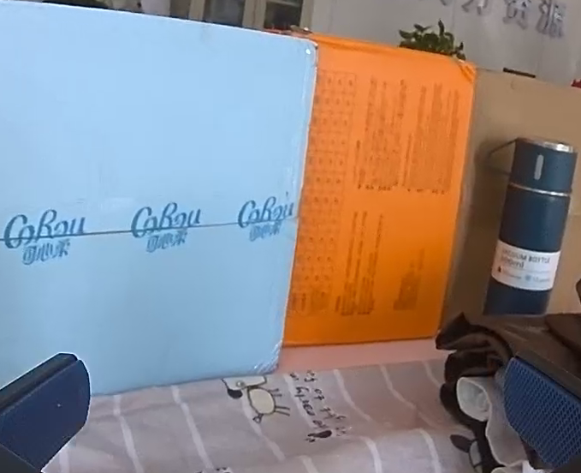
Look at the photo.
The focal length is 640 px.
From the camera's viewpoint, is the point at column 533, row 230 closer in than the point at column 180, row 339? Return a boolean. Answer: false
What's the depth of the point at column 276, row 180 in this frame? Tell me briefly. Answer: Roughly 47.1 centimetres from the viewpoint.
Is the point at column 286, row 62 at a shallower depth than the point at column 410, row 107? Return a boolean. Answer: true
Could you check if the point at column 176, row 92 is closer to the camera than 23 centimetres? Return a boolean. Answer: false
